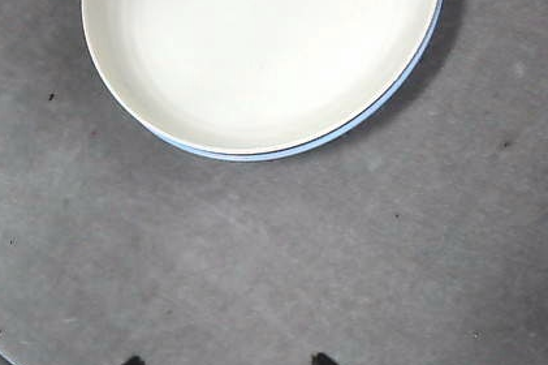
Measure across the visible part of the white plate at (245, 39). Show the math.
Real size ≈ 19.3 cm
Edge pixels: (86, 39), (424, 39)
Apparent size = 424 − 86 = 338 px
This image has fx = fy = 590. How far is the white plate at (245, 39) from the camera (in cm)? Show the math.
Depth = focal length × real size / apparent size = 590 × 19.3 / 338 = 33.7 cm
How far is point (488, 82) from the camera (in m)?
0.314
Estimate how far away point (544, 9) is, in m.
0.313
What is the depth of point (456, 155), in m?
0.310
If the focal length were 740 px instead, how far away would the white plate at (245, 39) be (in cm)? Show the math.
Depth = focal length × real size / apparent size = 740 × 19.3 / 338 = 42.3 cm
